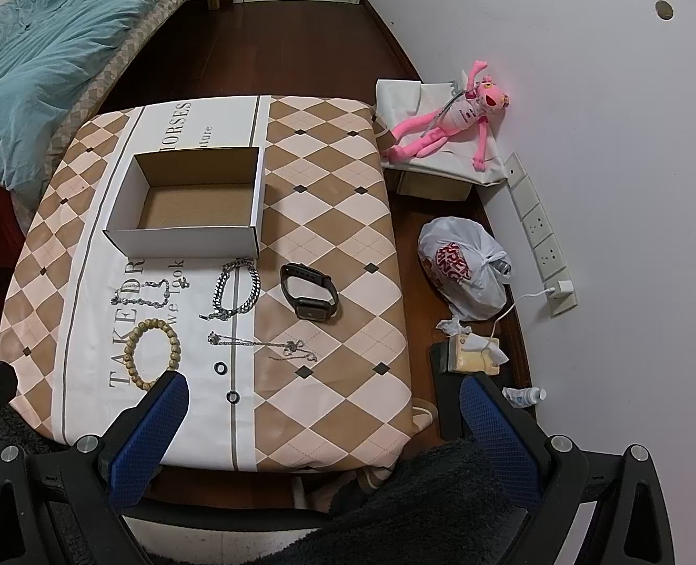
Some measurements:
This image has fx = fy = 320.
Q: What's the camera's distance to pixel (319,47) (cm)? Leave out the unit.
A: 138.9
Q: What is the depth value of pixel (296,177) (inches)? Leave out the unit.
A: 17.0
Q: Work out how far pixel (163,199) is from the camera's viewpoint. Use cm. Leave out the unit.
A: 38.3
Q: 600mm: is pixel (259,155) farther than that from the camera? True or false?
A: false
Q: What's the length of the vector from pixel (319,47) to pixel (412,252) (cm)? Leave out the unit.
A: 128.4
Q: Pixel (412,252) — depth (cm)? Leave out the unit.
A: 93.7
